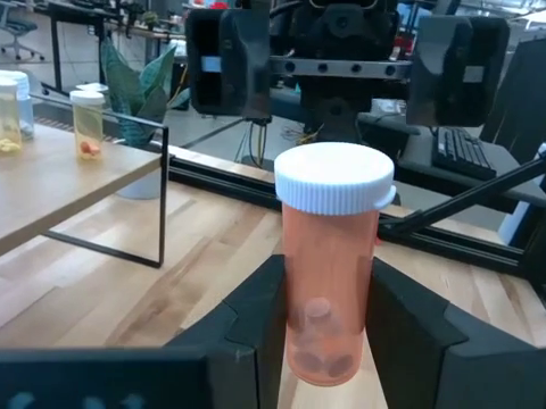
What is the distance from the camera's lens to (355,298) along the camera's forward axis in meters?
0.09

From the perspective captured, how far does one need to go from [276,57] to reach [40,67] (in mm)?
5250

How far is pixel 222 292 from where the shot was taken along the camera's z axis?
437 millimetres

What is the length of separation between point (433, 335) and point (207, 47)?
0.21 m

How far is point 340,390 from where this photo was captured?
0.34 meters

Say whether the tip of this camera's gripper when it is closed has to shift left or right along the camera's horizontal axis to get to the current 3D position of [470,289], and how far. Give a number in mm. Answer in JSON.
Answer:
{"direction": "right", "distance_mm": 276}

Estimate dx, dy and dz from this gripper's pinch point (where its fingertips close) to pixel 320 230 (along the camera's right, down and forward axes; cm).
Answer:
(-0.6, -1.5, -3.5)

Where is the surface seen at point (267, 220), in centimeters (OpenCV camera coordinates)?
(-0.8, 2.8, 61.5)

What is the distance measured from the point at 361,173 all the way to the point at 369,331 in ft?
0.15

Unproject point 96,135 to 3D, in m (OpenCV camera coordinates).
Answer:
(-0.165, -0.064, 0.352)

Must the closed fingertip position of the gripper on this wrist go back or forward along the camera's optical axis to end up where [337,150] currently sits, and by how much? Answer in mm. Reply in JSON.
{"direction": "back", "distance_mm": 26}

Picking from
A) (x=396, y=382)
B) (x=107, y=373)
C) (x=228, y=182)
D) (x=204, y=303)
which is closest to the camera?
(x=107, y=373)

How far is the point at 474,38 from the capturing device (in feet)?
0.67

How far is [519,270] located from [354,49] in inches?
21.21

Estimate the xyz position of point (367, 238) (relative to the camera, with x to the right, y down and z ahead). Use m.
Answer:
(0.020, 0.007, 0.078)

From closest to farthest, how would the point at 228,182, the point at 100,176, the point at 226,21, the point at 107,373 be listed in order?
the point at 107,373, the point at 226,21, the point at 100,176, the point at 228,182

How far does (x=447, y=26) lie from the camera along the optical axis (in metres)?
0.19

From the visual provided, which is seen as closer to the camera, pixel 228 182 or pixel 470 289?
pixel 470 289

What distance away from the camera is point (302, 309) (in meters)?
0.09

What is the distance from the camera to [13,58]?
15.774ft

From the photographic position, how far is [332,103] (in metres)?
0.24

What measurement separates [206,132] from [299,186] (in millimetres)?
3928

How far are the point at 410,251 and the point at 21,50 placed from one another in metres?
5.71

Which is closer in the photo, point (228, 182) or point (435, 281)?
point (435, 281)

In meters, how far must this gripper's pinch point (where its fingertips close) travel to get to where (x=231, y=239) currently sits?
0.45

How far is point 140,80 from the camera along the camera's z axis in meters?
0.55

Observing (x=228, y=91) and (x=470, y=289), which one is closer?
(x=228, y=91)
